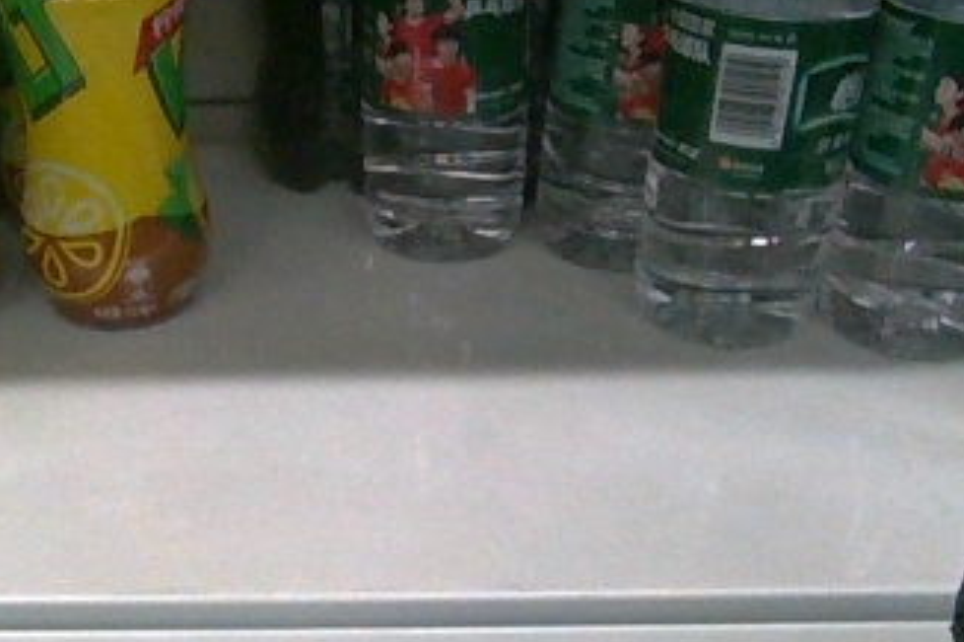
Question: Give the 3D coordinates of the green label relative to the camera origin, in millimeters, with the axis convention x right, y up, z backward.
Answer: (127, 87, -367)

